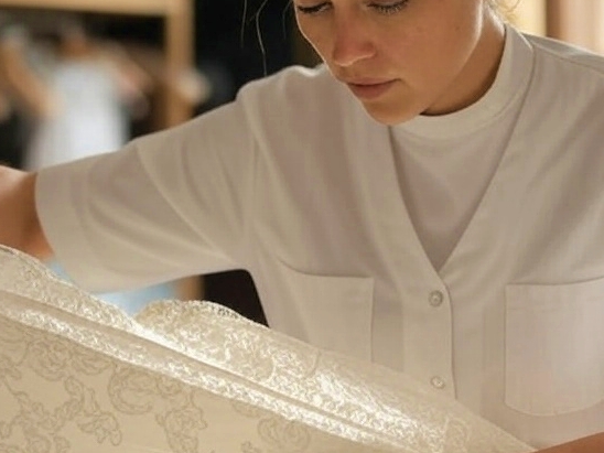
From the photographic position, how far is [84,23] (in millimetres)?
4268

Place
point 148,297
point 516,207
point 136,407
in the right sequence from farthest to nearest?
point 148,297 > point 516,207 > point 136,407

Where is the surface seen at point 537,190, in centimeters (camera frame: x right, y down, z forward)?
(23, -4, 148)

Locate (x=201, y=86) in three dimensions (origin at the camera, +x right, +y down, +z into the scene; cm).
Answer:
(-27, -38, 404)

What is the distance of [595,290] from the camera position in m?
1.43

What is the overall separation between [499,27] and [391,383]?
412 mm

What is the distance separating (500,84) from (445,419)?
37 cm

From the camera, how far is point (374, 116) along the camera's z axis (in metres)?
1.39

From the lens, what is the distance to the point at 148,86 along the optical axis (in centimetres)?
397

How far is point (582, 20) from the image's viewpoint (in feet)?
12.1

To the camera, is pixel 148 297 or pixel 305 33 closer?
pixel 305 33

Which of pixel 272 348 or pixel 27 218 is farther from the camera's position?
pixel 27 218

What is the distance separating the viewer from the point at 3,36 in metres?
3.82

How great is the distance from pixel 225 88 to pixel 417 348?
2.78 meters

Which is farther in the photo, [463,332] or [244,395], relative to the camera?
[463,332]

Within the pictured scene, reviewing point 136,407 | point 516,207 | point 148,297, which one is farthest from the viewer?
point 148,297

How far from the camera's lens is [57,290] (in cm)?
125

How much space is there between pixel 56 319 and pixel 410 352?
42 cm

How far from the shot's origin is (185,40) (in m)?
3.99

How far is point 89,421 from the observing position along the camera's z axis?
3.94 ft

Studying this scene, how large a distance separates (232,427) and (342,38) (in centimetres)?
36

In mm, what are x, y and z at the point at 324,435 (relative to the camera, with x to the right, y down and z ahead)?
(19, 172, 1227)

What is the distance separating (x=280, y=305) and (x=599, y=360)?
1.18 ft
